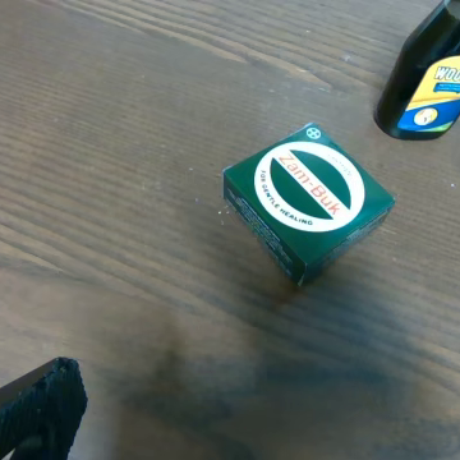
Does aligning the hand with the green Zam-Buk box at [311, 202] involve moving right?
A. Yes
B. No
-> A. Yes
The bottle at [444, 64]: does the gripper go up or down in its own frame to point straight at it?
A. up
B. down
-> A. up
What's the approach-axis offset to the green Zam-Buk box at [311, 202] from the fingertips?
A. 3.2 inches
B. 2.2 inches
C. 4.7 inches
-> C. 4.7 inches
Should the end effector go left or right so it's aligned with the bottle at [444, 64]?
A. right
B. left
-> A. right
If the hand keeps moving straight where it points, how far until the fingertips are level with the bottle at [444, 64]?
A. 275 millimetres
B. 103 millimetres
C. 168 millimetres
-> C. 168 millimetres
